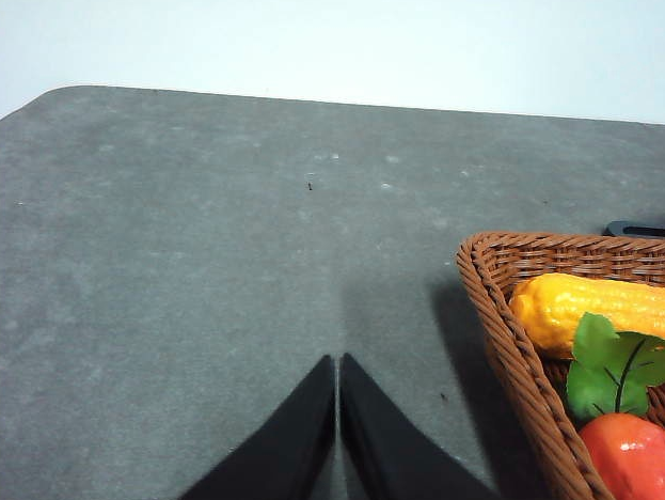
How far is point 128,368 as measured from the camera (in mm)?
276

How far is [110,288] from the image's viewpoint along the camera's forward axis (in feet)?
1.084

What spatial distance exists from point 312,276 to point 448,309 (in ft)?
0.334

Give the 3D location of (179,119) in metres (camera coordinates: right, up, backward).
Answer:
(-0.191, 0.164, -0.616)

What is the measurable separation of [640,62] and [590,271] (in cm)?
58.6

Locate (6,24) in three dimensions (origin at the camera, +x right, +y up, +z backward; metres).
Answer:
(-0.433, 0.300, -0.651)

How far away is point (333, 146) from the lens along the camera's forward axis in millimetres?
582

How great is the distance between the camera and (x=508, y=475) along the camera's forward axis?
23.5 centimetres

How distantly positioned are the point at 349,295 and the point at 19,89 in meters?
0.630

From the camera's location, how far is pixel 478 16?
2.206 feet

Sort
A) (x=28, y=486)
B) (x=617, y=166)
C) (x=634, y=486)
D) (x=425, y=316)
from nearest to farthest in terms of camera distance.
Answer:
1. (x=634, y=486)
2. (x=28, y=486)
3. (x=425, y=316)
4. (x=617, y=166)

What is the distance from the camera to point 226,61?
0.695m

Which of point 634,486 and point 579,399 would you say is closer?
point 634,486

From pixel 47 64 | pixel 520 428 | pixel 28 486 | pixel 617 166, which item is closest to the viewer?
pixel 28 486

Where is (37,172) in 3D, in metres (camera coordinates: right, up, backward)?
(-0.275, 0.072, -0.463)

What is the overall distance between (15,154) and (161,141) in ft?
0.457

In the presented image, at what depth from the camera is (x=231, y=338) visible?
301 millimetres

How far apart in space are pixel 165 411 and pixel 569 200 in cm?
43.9

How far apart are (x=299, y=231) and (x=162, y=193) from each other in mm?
135

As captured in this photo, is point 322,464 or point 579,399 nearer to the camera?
point 322,464

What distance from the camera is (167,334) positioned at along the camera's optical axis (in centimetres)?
29.9

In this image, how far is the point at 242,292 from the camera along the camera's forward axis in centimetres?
33.9

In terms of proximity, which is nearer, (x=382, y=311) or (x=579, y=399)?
(x=579, y=399)
